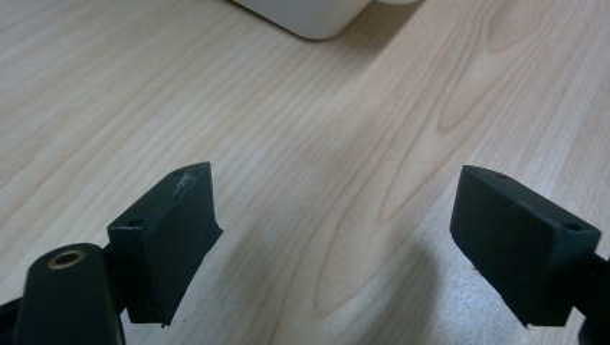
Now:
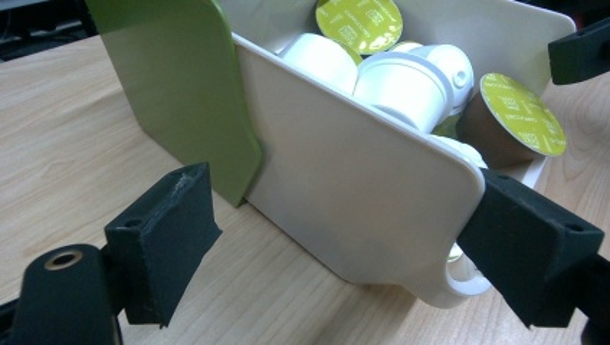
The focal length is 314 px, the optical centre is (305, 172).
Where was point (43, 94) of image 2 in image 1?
out of view
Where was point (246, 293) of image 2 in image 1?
[199, 60]
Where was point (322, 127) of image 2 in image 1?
out of view
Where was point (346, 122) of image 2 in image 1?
out of view
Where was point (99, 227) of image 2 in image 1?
[36, 22]
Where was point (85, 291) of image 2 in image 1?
on the gripper
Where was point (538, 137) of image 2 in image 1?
out of view
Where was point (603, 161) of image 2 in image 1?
out of view
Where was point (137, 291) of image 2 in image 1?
on the gripper
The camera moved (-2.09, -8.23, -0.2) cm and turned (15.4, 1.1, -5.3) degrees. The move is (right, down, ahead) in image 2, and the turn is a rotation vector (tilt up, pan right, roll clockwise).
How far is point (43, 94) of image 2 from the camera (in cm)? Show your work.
In image 1: out of view, so can't triangulate
Depth ≈ 28.1 cm
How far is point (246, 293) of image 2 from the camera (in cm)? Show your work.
In image 1: (199, 60)
Lens distortion: small
Without the rotation = (199, 60) rotated by (-15.4, -1.1, 5.3) degrees = (205, 139)
Shift in y = 139 − 293 = -154 px
Pixels from centre = 139 − 172 = -33 px
Depth = (focal length × move down − pixels from centre × move ahead) ÷ shift = (314 × (-8.23) − (-33) × (-0.2)) ÷ (-154) = (-2584.22 − 6.6) ÷ (-154) = -2590.82 ÷ (-154) = 16.8 cm
